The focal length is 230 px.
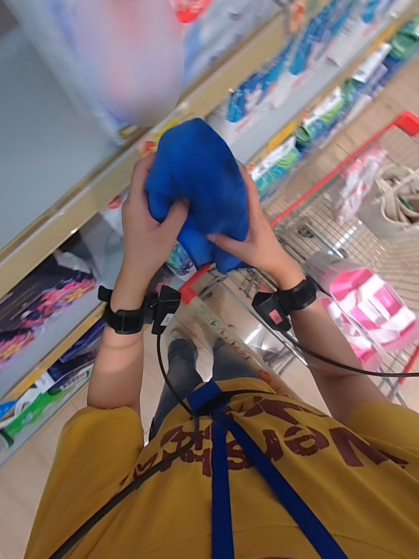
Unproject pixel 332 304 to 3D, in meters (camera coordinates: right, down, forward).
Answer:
(0.310, 0.064, 0.584)

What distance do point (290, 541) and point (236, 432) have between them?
115mm

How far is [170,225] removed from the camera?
0.812 feet

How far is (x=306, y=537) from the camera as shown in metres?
0.158

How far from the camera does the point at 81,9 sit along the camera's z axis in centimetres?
21.8

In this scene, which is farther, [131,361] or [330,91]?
[330,91]

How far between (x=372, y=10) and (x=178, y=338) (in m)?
1.538

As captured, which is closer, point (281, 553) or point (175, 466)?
point (281, 553)

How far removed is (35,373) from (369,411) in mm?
971

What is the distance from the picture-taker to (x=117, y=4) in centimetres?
23.5

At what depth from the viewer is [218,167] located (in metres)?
0.218

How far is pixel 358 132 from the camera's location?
147.4cm

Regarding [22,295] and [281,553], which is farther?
[22,295]

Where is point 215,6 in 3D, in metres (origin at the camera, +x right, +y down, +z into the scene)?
(0.008, -0.357, 0.304)

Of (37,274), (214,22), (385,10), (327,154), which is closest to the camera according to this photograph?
(214,22)

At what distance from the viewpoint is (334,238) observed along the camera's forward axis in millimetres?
975

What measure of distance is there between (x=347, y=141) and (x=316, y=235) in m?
0.912

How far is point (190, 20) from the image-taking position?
11.47 inches

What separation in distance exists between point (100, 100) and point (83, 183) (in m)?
0.120

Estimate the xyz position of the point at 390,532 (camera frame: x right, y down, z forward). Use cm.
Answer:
(12.0, 16.7, 15.3)

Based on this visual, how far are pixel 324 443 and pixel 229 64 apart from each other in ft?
1.821

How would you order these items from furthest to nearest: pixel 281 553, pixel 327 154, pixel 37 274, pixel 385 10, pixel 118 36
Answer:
1. pixel 327 154
2. pixel 385 10
3. pixel 37 274
4. pixel 118 36
5. pixel 281 553

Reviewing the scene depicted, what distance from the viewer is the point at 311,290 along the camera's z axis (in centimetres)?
34.3
